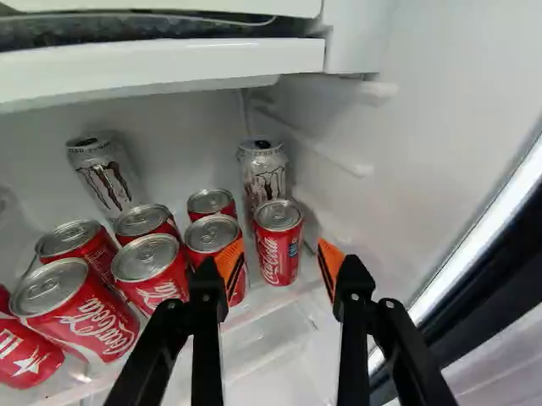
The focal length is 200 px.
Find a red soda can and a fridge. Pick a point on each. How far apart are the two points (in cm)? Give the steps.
Red soda can: at (279, 216), depth ≈ 21.9 cm
Fridge: at (401, 105), depth ≈ 13.2 cm
Difference across the image ≈ 10.9 cm
Depth difference = 21.9 - 13.2 = 8.7 cm
Straight-line distance = sqrt(difference across the image^2 + depth difference^2) = sqrt(10.9^2 + 8.7^2) = 13.9 cm
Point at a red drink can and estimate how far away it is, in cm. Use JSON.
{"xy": [213, 236], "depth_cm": 19.6}
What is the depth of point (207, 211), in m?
0.23
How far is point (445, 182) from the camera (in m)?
0.12
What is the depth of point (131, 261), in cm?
16.8
